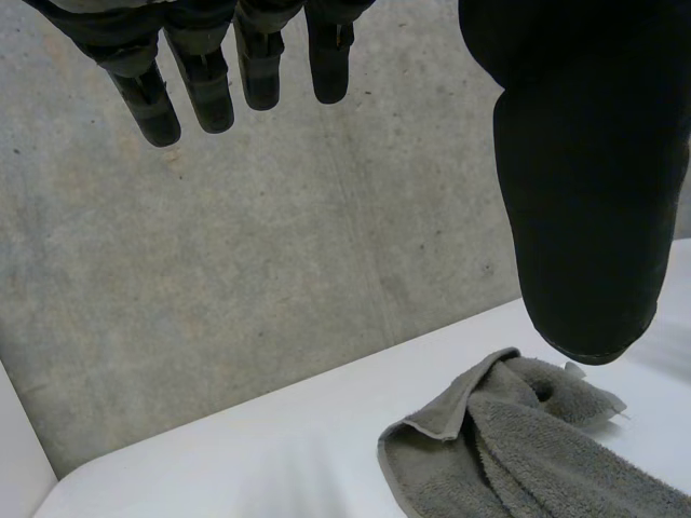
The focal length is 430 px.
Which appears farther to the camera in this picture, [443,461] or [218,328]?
[218,328]

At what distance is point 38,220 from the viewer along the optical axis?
1.985 ft

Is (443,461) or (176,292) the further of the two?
(176,292)

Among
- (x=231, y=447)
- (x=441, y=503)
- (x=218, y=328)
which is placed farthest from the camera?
(x=218, y=328)

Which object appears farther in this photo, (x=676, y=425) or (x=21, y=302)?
(x=21, y=302)

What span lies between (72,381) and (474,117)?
30.75 inches

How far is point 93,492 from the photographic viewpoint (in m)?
0.562

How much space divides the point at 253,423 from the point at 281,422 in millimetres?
50

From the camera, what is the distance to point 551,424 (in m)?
0.354

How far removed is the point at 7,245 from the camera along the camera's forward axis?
1.969 feet

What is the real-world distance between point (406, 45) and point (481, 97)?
0.158m

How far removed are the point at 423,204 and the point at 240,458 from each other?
0.484 meters

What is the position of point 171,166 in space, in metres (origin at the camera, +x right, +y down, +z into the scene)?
(-0.264, -0.144, 0.635)

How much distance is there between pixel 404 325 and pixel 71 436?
561 mm

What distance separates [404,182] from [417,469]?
0.466 meters

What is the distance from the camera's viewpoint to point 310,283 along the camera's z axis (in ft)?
2.316

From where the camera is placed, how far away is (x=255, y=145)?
659 mm

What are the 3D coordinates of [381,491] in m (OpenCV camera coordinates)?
(0.035, 0.226, 0.414)

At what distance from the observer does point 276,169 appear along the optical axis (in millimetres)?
671

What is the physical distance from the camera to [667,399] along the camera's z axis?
42.3 cm

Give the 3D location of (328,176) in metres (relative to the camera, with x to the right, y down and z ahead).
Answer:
(-0.029, -0.140, 0.691)

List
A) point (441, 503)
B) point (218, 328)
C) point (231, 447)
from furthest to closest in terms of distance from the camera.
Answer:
point (218, 328)
point (231, 447)
point (441, 503)

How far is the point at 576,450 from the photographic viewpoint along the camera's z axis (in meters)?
0.332
